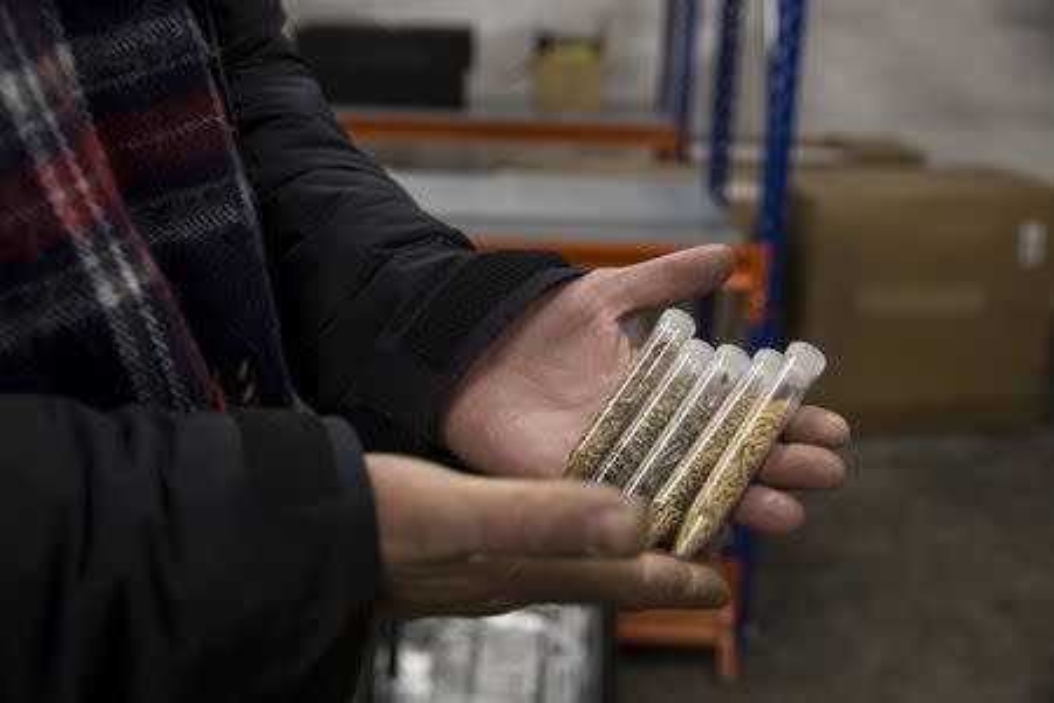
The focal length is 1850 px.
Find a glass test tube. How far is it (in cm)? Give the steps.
Position in the image: (750, 448)
Edge pixels: (680, 556), (813, 347)
Size in pixels = √((813 - 680)² + (556 - 347)²) = 248 px
True size ≈ 10.0 cm
Depth = focal length × true size / size in pixels = 1850 × 10.0 / 248 = 74.6 cm
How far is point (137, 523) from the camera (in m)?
0.567
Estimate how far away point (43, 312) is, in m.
0.638
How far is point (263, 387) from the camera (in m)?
0.722
